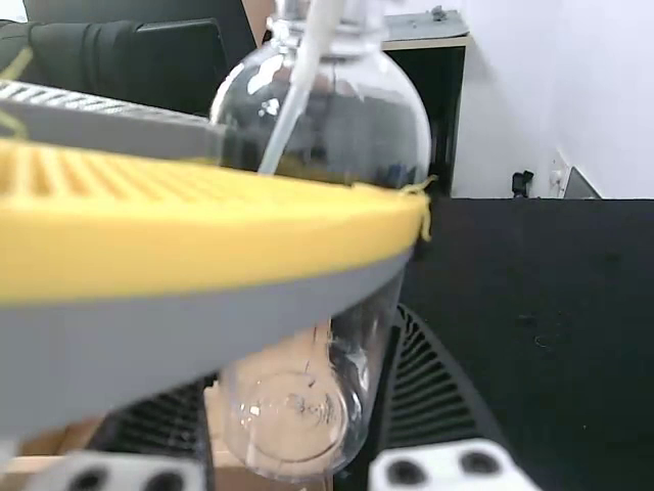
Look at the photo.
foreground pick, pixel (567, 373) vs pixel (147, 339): pixel (147, 339)
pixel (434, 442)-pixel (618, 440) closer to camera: pixel (434, 442)
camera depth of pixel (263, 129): 0.082 m
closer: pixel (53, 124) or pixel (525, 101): pixel (53, 124)
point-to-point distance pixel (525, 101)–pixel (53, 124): 1.590 m
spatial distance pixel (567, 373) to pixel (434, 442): 0.222 m
